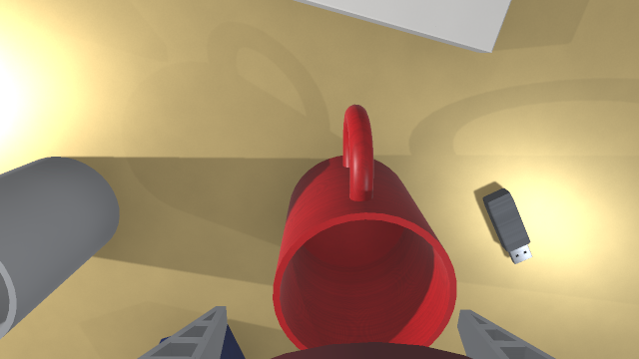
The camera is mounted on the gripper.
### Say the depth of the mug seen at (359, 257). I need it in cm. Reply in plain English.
In this image, the depth of the mug seen at (359, 257) is roughly 26 cm.

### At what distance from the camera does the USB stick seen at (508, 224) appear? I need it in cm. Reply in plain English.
Measured from the camera, the USB stick seen at (508, 224) is 25 cm away.

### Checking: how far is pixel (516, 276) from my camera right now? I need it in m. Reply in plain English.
Along the camera's viewing axis, pixel (516, 276) is 0.27 m out.

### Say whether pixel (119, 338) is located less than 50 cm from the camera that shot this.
Yep.

